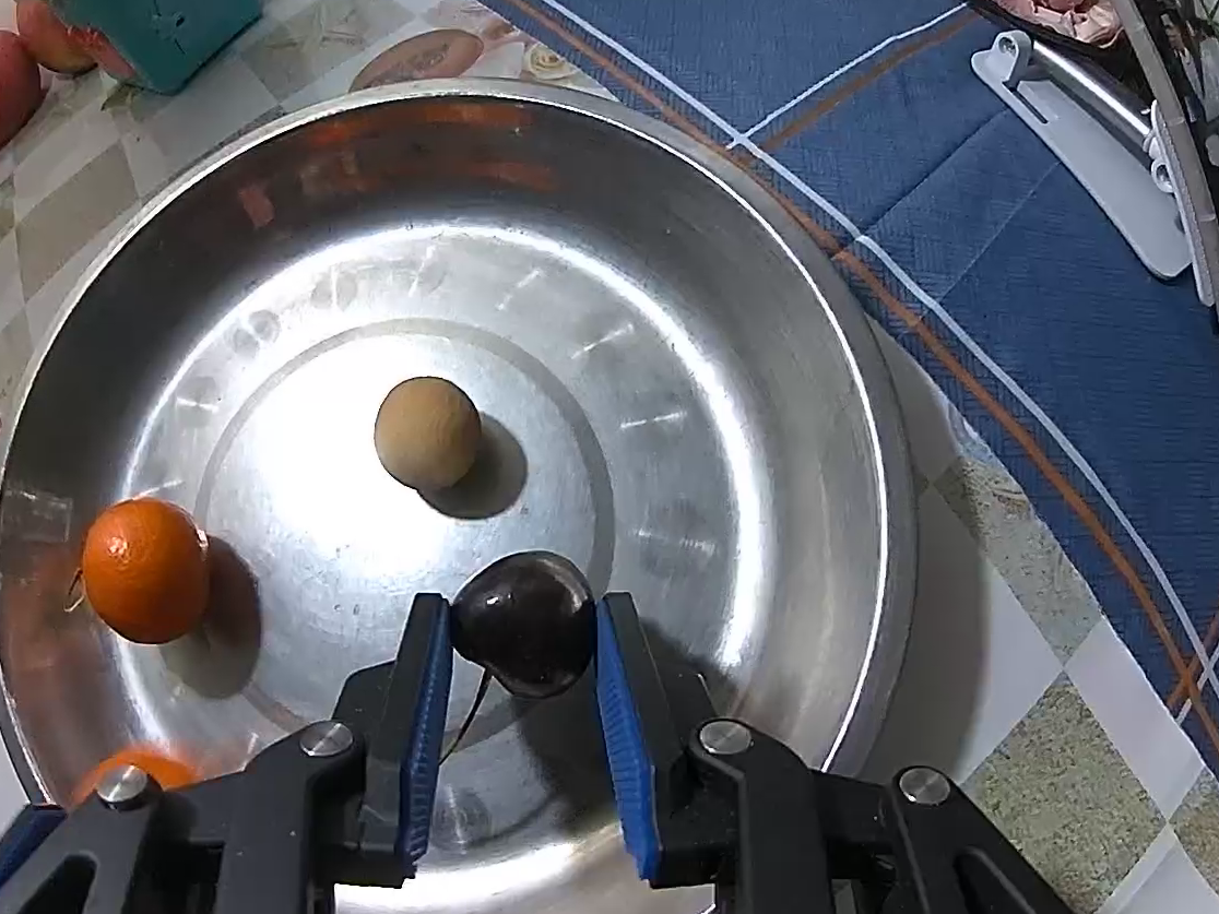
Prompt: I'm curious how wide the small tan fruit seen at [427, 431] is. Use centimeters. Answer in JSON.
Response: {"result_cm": 2.6}

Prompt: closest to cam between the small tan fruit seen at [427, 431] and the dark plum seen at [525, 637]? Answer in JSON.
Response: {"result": "dark plum"}

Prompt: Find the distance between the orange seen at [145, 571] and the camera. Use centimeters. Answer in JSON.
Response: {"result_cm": 13.8}

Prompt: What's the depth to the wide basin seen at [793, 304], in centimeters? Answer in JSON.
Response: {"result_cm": 13.5}

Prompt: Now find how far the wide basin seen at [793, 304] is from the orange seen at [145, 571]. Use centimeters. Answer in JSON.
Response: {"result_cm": 15.9}

